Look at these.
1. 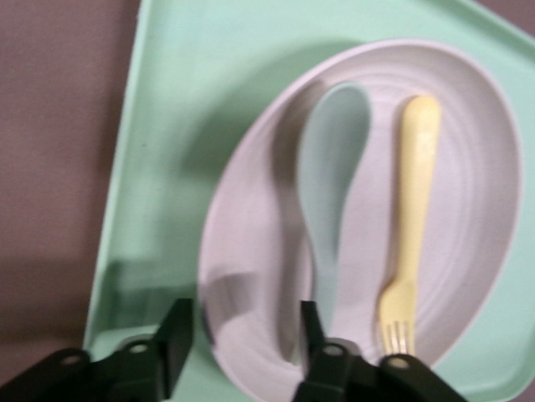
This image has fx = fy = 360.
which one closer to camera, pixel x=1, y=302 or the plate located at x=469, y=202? pixel x=1, y=302
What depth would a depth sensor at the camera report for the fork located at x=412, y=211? about 7.9 inches
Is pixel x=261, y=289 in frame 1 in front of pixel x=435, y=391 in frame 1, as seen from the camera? no
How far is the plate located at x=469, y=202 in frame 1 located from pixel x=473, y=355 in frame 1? about 5.7 inches
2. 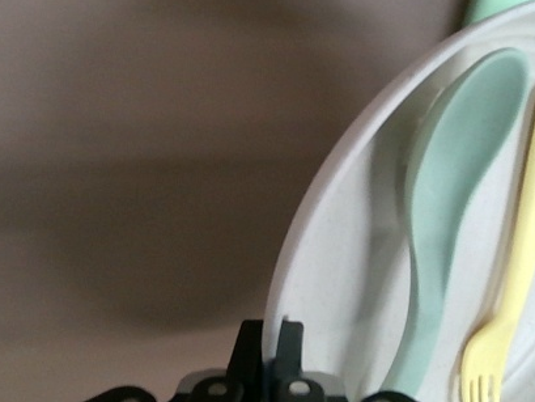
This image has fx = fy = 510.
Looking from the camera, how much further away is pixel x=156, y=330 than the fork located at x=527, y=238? about 4.1 inches
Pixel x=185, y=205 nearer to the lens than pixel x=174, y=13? no
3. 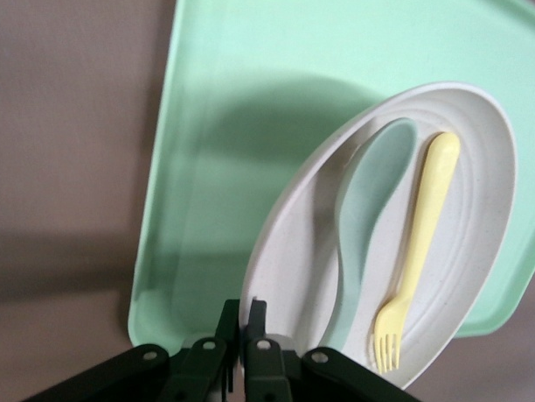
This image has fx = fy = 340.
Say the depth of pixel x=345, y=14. about 7.3 inches
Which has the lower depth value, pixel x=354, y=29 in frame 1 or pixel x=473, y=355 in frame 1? pixel x=354, y=29 in frame 1
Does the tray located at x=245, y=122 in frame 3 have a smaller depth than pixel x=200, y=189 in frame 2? yes
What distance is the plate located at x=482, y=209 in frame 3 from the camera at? about 7.8 inches
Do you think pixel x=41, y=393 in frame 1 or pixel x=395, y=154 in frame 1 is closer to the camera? pixel x=41, y=393 in frame 1
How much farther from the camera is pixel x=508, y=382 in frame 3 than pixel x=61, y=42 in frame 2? 8.4 inches
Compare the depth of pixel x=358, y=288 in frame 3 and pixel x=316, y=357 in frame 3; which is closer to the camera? pixel x=316, y=357 in frame 3
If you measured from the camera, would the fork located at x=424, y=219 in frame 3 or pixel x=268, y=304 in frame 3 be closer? pixel x=268, y=304 in frame 3
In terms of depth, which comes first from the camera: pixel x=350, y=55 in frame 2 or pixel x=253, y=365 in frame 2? pixel x=253, y=365 in frame 2
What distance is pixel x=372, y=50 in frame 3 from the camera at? about 7.9 inches
